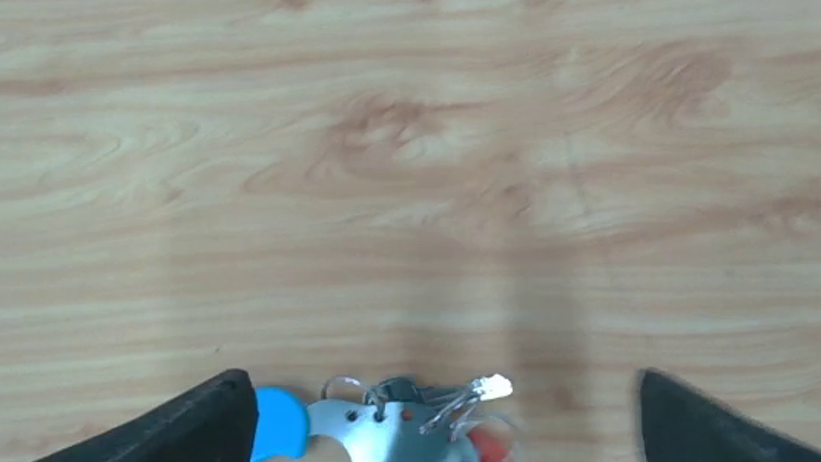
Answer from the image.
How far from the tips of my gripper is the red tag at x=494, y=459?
about 9.5 centimeters
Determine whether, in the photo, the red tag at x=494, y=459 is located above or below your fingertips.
below
